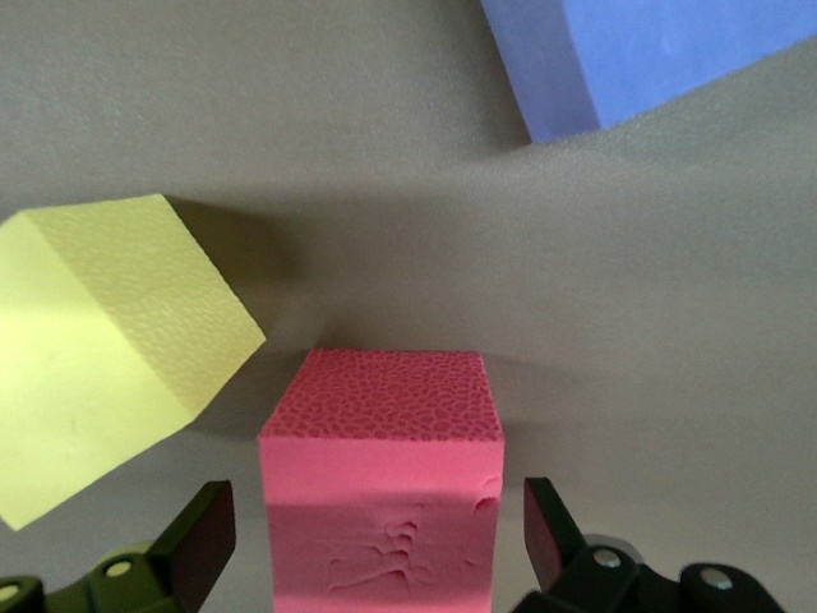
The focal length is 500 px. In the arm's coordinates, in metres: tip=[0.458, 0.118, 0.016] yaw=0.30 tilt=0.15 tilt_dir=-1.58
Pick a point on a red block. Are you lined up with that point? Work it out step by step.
Red block: at (379, 470)
Spot straight below the gripper: (378, 488)
Error right in the image ≈ 0.005 m
Error up in the image ≈ 0.029 m
Image right, in the arm's axes = (cos(yaw), sin(yaw)) = (cos(0.30), sin(0.30)) = (0.955, 0.296)
Image up, in the arm's axes = (-sin(yaw), cos(yaw)) = (-0.296, 0.955)
Move = error right × image right + error up × image up = 0.005 × (0.955, 0.296) + 0.029 × (-0.296, 0.955) = (-0.004, 0.029) m
Goal = tip + move = (0.458, 0.118) + (-0.004, 0.029) = (0.454, 0.147) m
Length of the move = √((-0.004)² + 0.029²) = 0.029 m
Lined up (within 0.02 m)? 0.029 ≥ 0.02, so no
